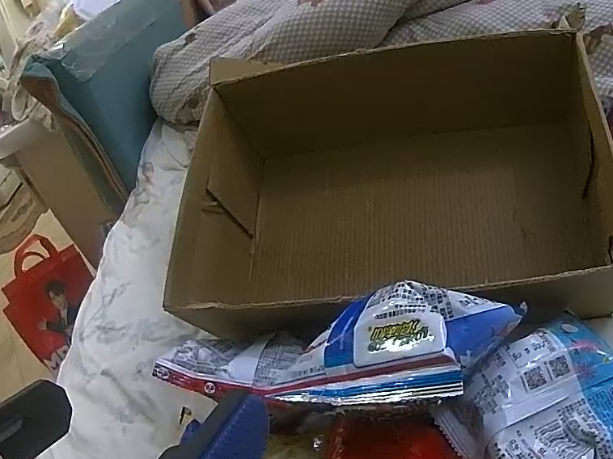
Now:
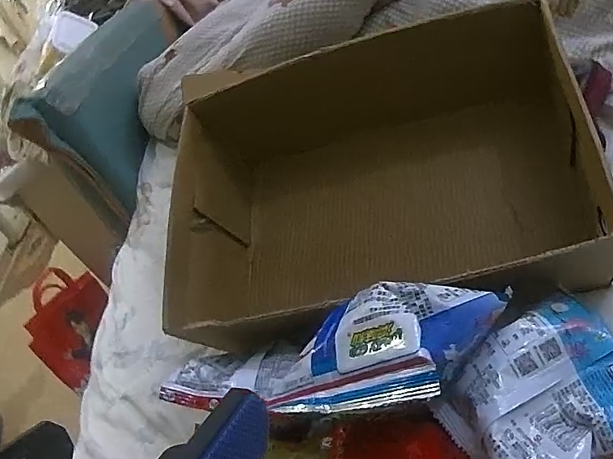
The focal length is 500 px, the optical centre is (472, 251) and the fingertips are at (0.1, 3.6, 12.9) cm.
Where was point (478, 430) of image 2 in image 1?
[482, 438]
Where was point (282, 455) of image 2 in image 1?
[275, 448]
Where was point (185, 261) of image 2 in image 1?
[193, 241]
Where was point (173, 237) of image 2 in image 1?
[184, 214]
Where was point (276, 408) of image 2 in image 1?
[281, 396]
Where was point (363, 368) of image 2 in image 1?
[382, 363]
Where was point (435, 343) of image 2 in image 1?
[456, 346]
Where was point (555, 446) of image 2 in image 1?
out of view
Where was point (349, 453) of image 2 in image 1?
[349, 451]
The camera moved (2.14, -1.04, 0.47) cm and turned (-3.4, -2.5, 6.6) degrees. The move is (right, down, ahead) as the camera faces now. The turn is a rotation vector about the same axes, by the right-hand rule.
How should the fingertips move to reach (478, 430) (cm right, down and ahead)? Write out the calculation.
Same point in image 1: (482, 438)
Lens distortion: small
With the camera's turn undone = (482, 438) rotated by (3.4, 2.5, -6.6) degrees = (523, 402)
Parallax in x = 523 − 478 = 45 px
Pixels from centre = 523 − 472 = 51 px
Depth = (focal length × move right − pixels from centre × move ahead) ÷ parallax = (500 × 2.14 − 51 × 0.47) ÷ 45 = (1070 − 23.97) ÷ 45 = 1046.03 ÷ 45 = 23.2 cm
Right of the camera ≈ 0.3 cm
Down from the camera ≈ 8.8 cm
From the fingertips = (right, down, depth) − fingertips = (0.3, 8.8, 23.2) − (0.1, 3.6, 12.9) = (0.2, 5.2, 10.3) cm
Between the fingers? no
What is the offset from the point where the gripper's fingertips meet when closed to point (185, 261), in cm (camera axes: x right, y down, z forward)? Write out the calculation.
Same point in image 1: (193, 241)
Lens distortion: too large to triangulate
Depth by eye ≈ 30.1 cm
Right of the camera ≈ -19.6 cm
Down from the camera ≈ 0.7 cm
From the fingertips = (right, down, depth) − fingertips = (-19.6, 0.7, 30.1) − (0.1, 3.6, 12.9) = (-19.7, -2.9, 17.2) cm
Between the fingers? no
